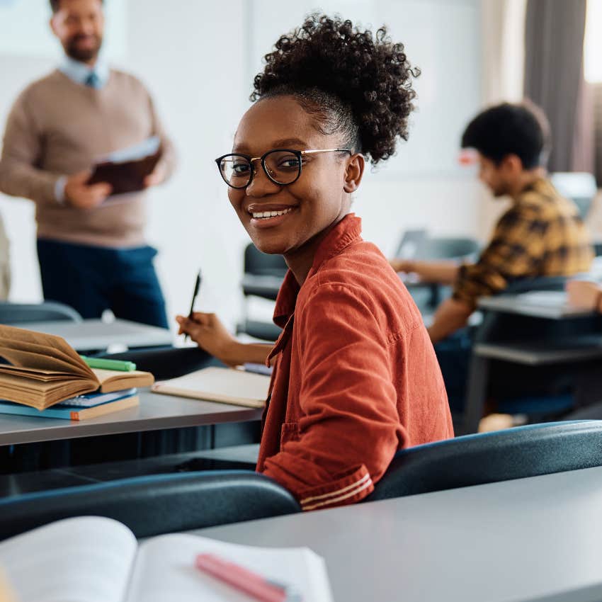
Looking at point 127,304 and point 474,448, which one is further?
point 127,304

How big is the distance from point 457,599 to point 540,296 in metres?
2.50

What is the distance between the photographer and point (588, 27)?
5949mm

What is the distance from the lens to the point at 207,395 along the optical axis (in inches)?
62.2

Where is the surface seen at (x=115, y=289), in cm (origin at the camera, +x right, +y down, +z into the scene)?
(-74, -5, 337)

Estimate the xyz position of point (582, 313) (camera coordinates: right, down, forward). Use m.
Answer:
(0.94, 0.04, 2.82)

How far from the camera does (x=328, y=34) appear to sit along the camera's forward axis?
138 centimetres

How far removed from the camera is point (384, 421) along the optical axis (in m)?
0.99

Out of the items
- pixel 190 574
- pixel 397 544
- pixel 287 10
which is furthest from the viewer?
pixel 287 10

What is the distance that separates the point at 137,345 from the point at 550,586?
1.70 meters

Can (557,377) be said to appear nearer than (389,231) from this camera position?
Yes

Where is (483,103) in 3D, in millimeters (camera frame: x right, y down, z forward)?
(1523, -1647, 7031)

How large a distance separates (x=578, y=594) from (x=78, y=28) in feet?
10.7

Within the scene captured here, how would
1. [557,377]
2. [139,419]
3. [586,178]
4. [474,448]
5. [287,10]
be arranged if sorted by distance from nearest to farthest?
[474,448] < [139,419] < [557,377] < [586,178] < [287,10]

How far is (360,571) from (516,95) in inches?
258

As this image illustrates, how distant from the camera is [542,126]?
3.29 metres

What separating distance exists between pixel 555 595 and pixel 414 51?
6.34m

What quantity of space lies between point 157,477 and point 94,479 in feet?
2.44

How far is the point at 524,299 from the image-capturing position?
3.04 metres

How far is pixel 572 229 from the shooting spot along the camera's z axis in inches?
128

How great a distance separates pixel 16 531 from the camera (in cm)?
82

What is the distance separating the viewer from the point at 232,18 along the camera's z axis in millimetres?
5922
